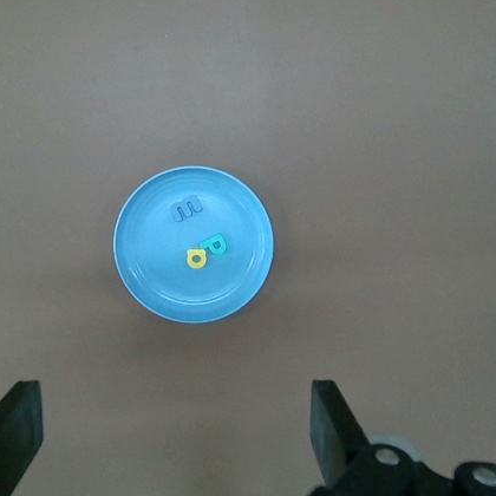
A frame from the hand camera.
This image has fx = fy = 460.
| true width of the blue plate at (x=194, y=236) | 20 cm |
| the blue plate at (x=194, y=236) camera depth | 58 cm |
